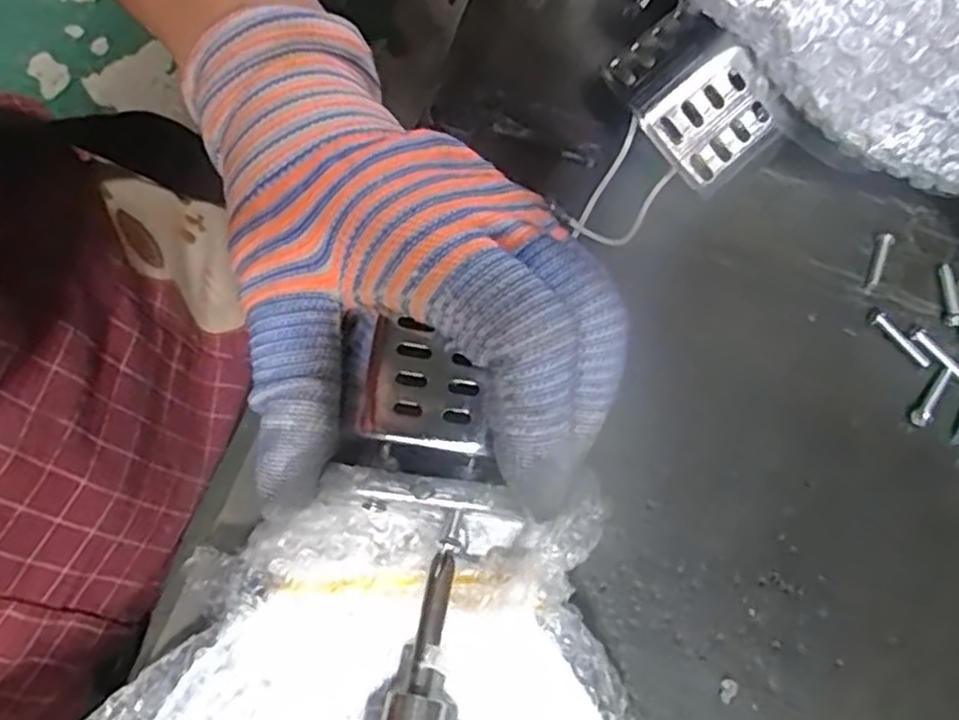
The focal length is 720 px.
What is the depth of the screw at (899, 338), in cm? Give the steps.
Edges: (870, 312), (930, 364)
Physical span ≈ 2.6 cm
Apparent span = √((930 - 870)² + (364 - 312)²) = 79 px
Distance = focal length · physical span / apparent span = 720 · 2.6 / 79 = 23.7 cm
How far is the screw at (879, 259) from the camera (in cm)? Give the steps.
Edges: (887, 232), (865, 294)
Physical span ≈ 2.3 cm
Apparent span = √((887 - 865)² + (294 - 232)²) = 66 px
Distance = focal length · physical span / apparent span = 720 · 2.3 / 66 = 25.1 cm
